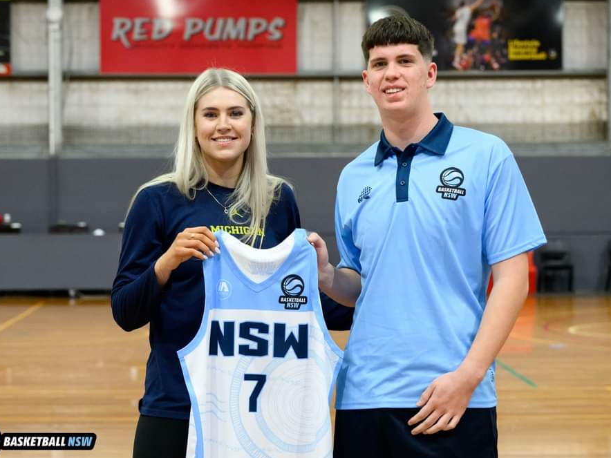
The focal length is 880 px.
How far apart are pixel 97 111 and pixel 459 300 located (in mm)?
13265

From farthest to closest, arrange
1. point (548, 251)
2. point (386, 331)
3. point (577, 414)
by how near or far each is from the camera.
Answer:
point (548, 251), point (577, 414), point (386, 331)

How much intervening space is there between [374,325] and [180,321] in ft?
1.85

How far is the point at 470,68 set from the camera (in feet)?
47.8

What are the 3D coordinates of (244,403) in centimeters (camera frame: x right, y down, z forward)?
(-17, 48, 239)

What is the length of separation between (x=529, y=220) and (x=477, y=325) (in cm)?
29

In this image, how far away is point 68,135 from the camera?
578 inches

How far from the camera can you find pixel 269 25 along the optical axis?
14568 millimetres

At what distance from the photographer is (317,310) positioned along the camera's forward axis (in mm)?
2381

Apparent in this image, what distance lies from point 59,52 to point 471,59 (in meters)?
6.78

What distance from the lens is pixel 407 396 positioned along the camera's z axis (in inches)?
83.9

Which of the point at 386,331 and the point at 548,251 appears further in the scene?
the point at 548,251

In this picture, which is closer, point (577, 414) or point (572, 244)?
point (577, 414)

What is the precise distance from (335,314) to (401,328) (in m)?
0.39

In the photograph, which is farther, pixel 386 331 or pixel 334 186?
pixel 334 186

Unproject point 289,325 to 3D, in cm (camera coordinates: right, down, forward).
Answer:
(-4, 26, 239)

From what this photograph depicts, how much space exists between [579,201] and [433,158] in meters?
13.1

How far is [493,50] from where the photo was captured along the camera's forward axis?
47.6 ft

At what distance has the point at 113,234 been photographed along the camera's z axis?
1340 cm

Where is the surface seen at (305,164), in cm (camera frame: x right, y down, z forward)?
(1, -108, 1458)

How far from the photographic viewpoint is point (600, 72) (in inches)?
578

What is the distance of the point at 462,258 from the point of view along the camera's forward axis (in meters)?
2.16

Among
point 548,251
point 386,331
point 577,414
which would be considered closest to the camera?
point 386,331
